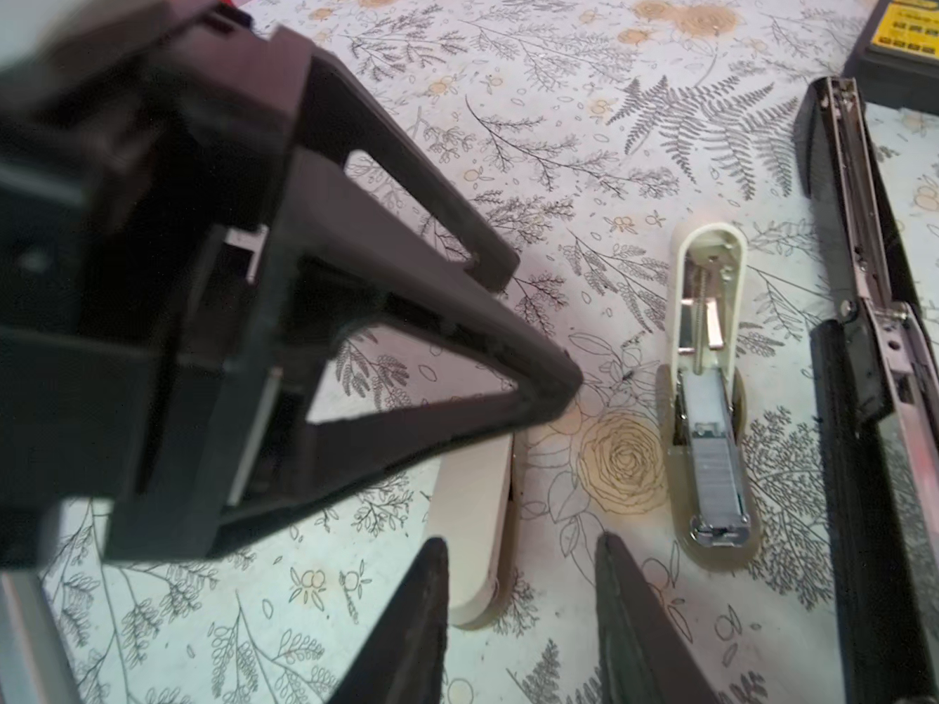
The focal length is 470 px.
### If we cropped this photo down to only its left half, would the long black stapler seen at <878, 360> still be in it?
No.

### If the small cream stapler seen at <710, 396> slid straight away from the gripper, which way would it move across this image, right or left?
Right.

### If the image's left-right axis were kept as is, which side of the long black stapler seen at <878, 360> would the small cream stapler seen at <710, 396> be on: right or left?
Left.

